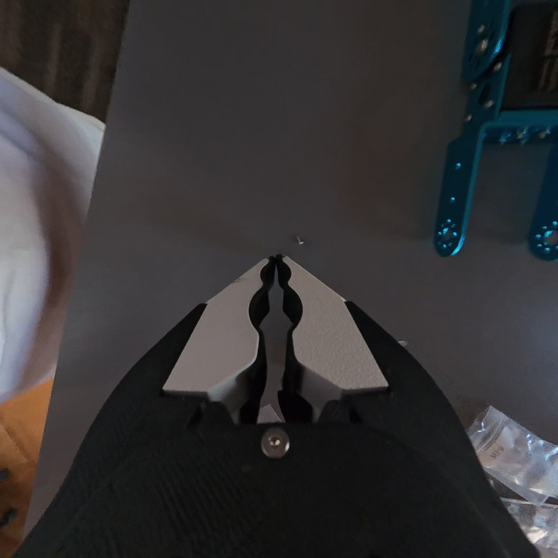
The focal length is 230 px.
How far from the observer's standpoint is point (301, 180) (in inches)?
5.75

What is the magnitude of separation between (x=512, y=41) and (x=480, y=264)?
4.20 inches

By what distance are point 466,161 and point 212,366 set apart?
0.492 ft

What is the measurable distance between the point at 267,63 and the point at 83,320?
0.717 ft

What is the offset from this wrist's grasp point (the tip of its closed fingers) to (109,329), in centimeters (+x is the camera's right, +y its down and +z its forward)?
(-13.0, 5.3, 2.9)

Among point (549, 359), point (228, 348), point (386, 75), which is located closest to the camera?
point (228, 348)

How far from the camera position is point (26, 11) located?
106.0 cm

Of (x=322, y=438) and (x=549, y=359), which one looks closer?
(x=322, y=438)

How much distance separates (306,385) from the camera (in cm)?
7.0

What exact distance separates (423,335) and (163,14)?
25.3cm

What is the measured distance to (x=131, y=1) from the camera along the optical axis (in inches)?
5.31

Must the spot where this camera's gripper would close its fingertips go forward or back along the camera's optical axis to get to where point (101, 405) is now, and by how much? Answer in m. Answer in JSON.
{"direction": "forward", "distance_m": 0.045}

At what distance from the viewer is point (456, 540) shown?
38 millimetres

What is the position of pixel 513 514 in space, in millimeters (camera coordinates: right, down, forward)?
(177, 178, 176)

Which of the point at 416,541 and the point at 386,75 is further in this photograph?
the point at 386,75

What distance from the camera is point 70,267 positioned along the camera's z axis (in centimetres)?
20.2

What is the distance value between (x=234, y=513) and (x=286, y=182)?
0.483ft

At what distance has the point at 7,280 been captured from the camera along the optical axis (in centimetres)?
16.8

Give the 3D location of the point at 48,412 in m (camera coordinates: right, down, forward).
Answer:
(-0.203, 0.117, 0.206)

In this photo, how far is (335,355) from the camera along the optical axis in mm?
74

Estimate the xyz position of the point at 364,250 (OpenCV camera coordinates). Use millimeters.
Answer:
(55, -18, 151)

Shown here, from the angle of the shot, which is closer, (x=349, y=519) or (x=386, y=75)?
(x=349, y=519)

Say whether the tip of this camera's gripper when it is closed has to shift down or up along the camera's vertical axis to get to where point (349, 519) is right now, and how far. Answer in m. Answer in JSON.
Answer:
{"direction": "down", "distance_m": 0.054}

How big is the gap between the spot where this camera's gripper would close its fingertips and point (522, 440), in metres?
0.211

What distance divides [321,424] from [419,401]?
2.8cm

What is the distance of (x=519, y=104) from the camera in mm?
108

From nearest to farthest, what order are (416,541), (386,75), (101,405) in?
(416,541)
(386,75)
(101,405)
